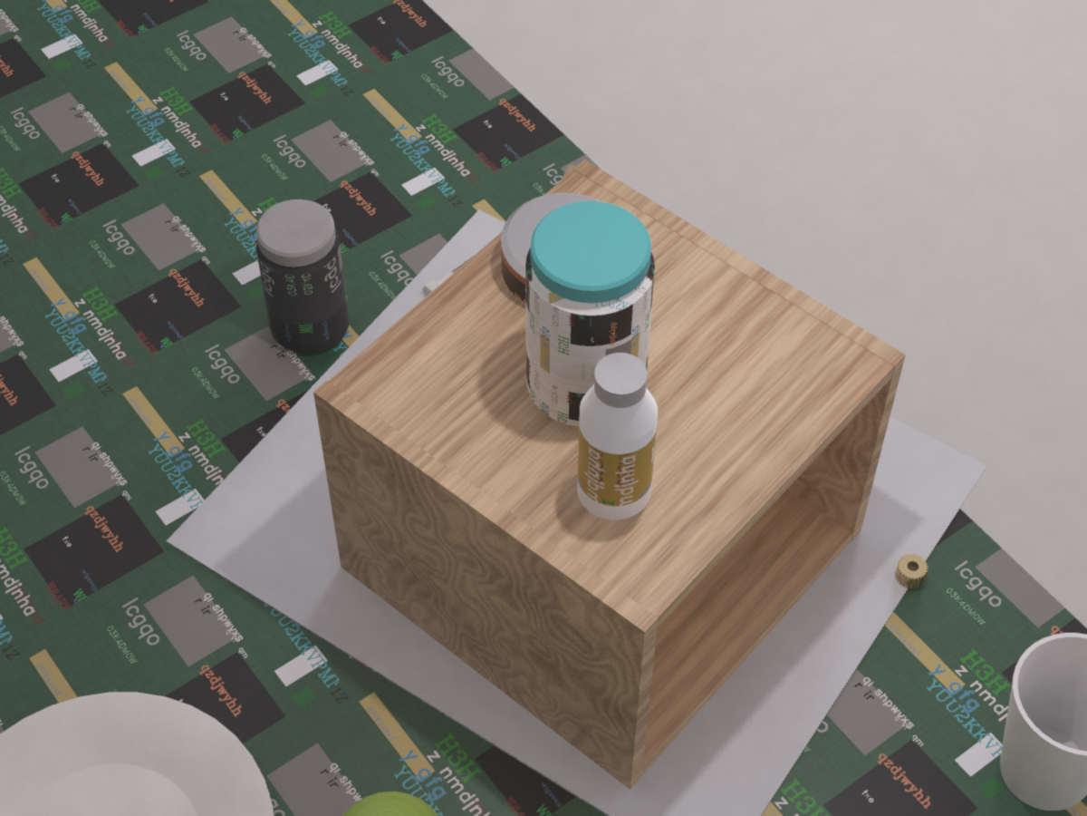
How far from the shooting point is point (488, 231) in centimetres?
156.3

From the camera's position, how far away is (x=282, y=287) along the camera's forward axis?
1.419 metres

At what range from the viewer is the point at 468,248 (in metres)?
1.551

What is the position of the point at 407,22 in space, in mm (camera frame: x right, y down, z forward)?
(-126, -357, 1723)

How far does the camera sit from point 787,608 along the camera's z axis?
1.335 meters

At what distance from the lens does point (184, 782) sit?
1258 mm

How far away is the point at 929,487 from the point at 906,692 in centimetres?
17.7

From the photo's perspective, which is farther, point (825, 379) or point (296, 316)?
point (296, 316)

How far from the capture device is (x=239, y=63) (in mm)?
1689

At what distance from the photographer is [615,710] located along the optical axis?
1191 mm

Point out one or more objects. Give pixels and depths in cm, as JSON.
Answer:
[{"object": "gear", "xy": [911, 571], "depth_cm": 134.6}]

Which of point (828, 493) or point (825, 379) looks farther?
point (828, 493)

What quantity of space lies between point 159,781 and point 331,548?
0.700 feet

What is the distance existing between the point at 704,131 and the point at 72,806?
1.613 metres

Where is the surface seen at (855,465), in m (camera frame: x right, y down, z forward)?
(0.220, 0.041, 1.311)

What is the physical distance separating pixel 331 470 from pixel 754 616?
1.046 ft

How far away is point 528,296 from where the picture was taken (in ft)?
3.651

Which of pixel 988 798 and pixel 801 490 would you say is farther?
pixel 801 490
